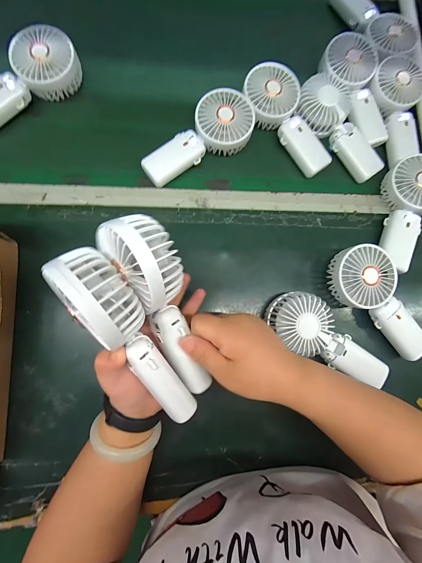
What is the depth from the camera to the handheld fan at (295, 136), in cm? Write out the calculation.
Edge pixels: (260, 63), (310, 178)
Physical span across the line of sight ≈ 19.7 cm
Span in pixels = √((310 - 260)² + (178 - 63)²) = 125 px
Focal length ≈ 250 px
Distance = focal length × physical span / span in pixels = 250 × 19.7 / 125 = 39.4 cm
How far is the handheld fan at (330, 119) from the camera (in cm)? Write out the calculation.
Edge pixels: (305, 81), (381, 170)
Physical span across the line of sight ≈ 18.7 cm
Span in pixels = √((381 - 305)² + (170 - 81)²) = 117 px
Distance = focal length × physical span / span in pixels = 250 × 18.7 / 117 = 40.0 cm
